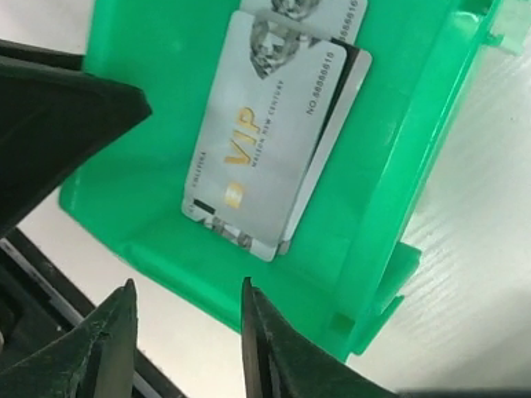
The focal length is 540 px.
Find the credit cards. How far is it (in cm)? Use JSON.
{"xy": [277, 131], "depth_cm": 24.9}
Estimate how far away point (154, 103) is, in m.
0.22
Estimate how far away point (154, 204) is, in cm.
25.8
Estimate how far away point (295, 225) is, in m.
0.26
